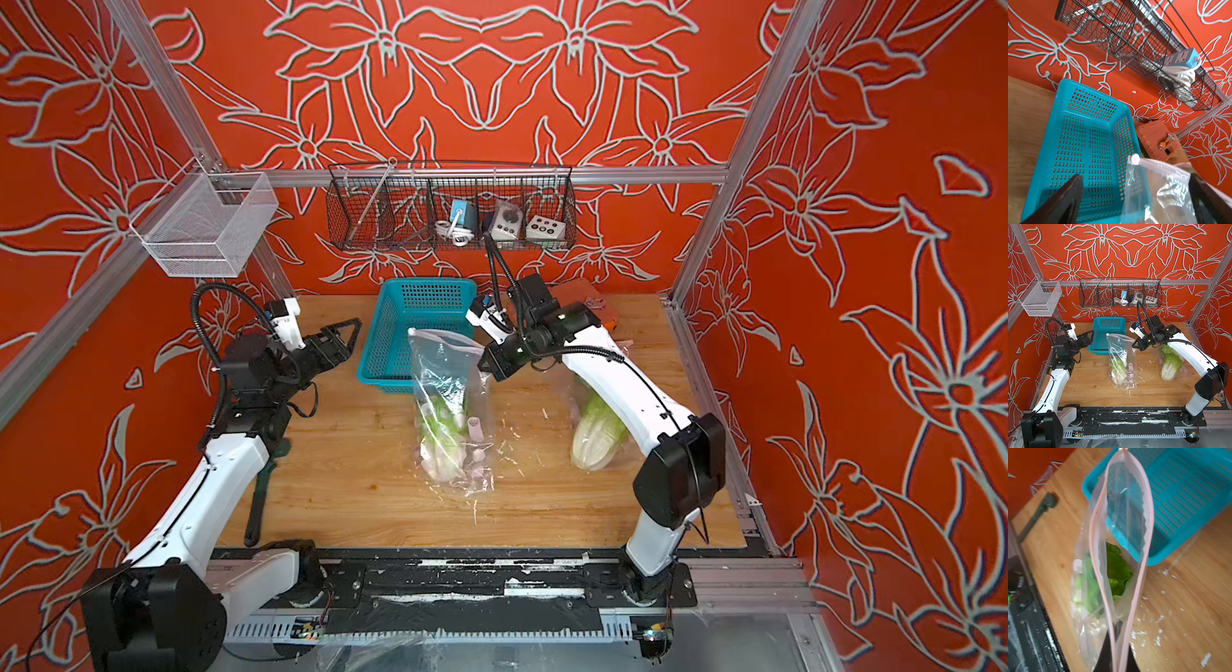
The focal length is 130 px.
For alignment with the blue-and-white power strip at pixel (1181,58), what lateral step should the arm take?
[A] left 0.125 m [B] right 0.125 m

[B] right 0.125 m

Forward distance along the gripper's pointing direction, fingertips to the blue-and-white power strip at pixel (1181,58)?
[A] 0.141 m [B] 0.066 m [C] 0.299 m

[C] 0.299 m

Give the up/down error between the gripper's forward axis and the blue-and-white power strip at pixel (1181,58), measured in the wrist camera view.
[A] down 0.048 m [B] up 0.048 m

[B] up 0.048 m

